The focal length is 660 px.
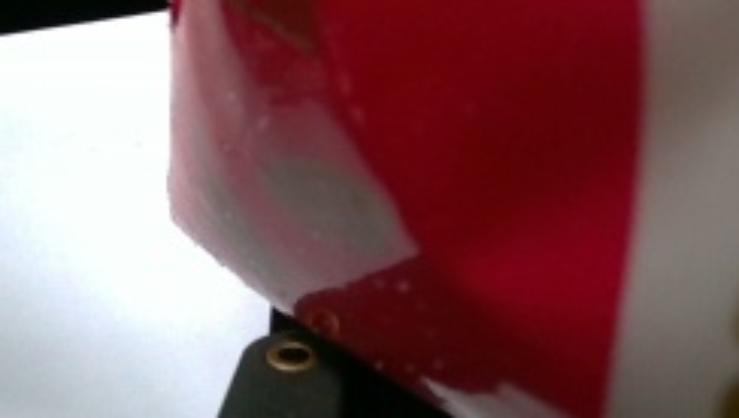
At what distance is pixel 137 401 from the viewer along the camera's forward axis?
0.183 metres

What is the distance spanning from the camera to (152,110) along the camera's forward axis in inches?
12.39

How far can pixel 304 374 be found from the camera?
7.5 centimetres

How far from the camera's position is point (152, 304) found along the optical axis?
0.700ft

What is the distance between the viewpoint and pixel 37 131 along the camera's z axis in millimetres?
292

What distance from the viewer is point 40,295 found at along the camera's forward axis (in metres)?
0.211

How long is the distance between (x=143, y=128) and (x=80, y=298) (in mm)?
112

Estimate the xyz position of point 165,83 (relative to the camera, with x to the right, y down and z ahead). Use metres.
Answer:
(-0.108, -0.067, 0.339)

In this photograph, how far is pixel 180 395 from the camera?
0.186m

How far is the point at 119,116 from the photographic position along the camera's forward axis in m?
0.307

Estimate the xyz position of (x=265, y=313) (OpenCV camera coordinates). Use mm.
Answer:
(-35, 34, 215)

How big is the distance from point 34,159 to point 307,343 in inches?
9.46

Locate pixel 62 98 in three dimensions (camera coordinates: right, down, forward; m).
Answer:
(-0.155, -0.056, 0.317)

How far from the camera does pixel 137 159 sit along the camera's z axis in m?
0.280

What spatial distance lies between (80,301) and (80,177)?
7.5 centimetres
